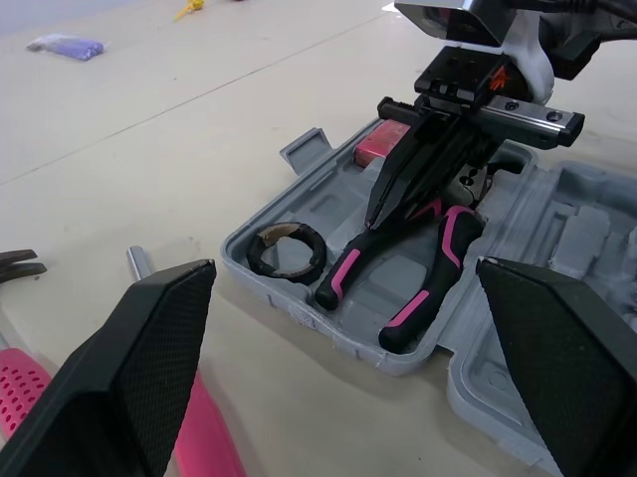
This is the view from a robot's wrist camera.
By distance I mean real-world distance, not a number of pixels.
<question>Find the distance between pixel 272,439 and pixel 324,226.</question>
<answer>0.122m</answer>
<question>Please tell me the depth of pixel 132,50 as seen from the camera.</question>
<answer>0.499m</answer>
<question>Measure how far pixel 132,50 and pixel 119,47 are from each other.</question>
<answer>0.023m</answer>
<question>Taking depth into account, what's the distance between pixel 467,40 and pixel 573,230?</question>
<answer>0.122m</answer>
